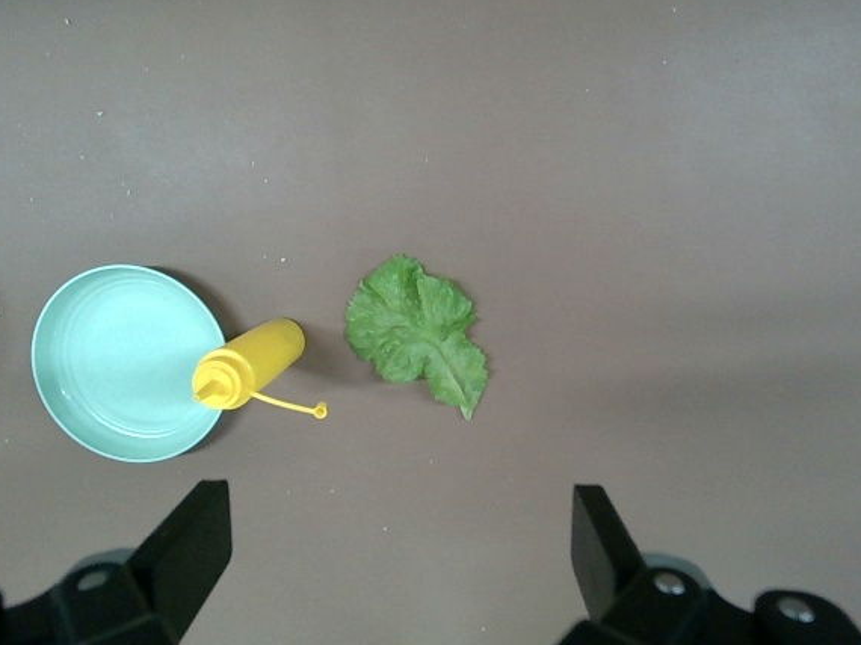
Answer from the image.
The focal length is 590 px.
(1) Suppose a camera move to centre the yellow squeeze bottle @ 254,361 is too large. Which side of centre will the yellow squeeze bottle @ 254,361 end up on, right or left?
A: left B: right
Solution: B
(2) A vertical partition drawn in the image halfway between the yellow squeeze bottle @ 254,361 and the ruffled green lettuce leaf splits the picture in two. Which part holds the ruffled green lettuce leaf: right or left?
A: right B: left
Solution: A
